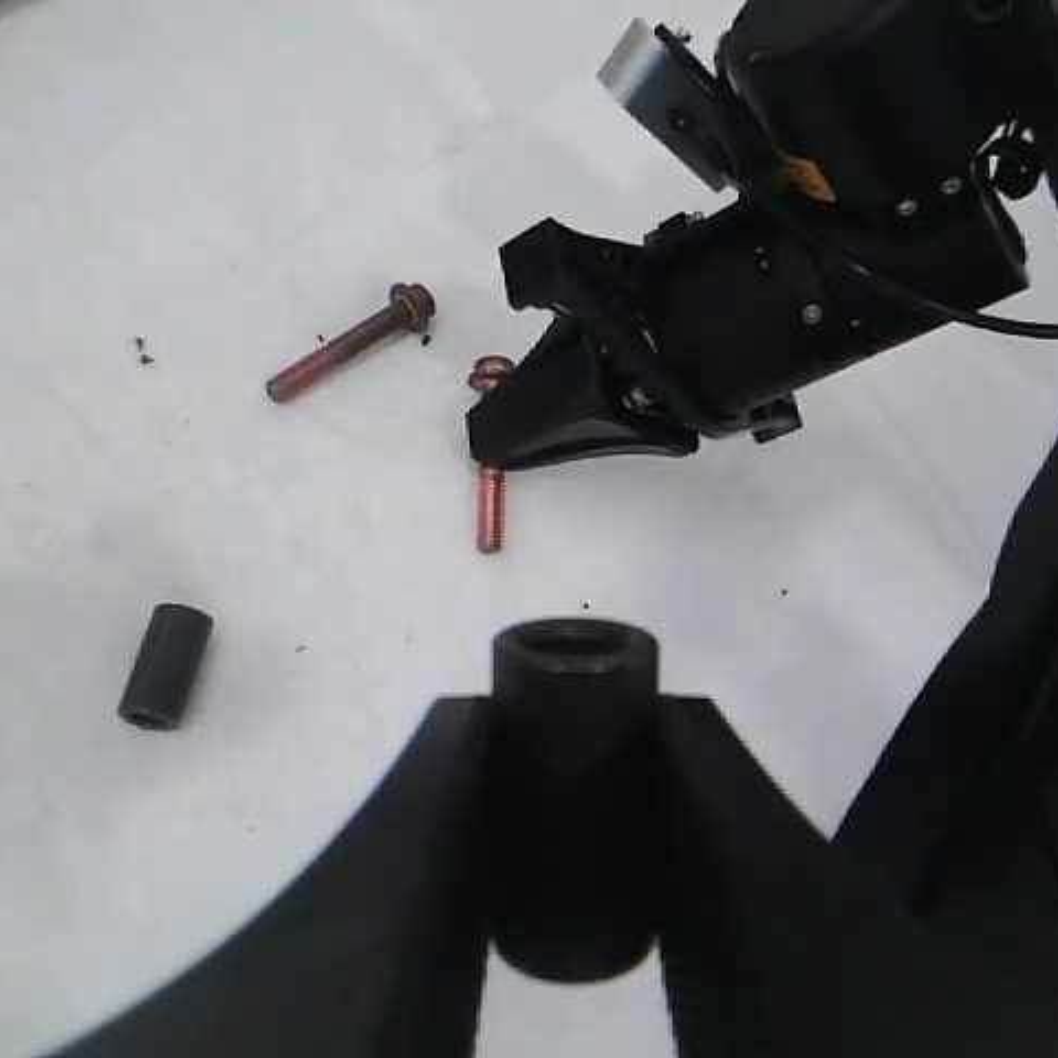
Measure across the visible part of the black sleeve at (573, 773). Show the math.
Actual span ≈ 3.6 cm
Edges: (573, 618), (573, 984)
Span in pixels = 984 - 618 = 366 px
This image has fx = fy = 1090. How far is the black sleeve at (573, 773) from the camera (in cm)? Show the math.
Distance = focal length · actual span / span in pixels = 1090 · 3.6 / 366 = 10.7 cm
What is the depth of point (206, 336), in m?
0.38
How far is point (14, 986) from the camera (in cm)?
27.7
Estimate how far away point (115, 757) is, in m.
0.31
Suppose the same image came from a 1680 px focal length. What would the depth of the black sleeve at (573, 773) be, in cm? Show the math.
Distance = focal length · actual span / span in pixels = 1680 · 3.6 / 366 = 16.5 cm
